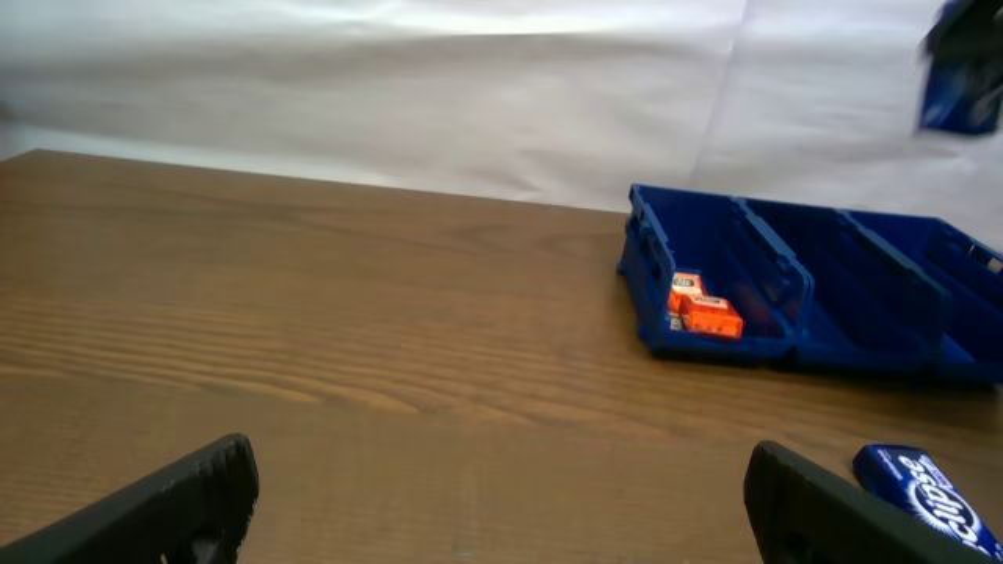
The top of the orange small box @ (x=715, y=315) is 1.7 inches above the tabletop.
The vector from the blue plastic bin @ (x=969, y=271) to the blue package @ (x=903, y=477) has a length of 10.4 inches.
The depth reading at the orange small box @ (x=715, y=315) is 14.7 inches.
